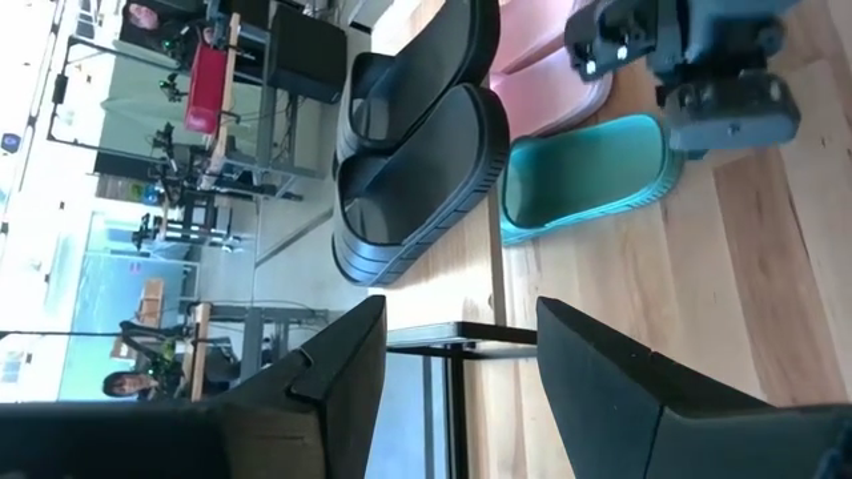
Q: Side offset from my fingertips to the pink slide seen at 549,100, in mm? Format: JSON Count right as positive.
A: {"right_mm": 114}
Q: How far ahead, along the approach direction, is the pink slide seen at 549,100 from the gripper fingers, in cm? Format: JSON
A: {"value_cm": 37.7}
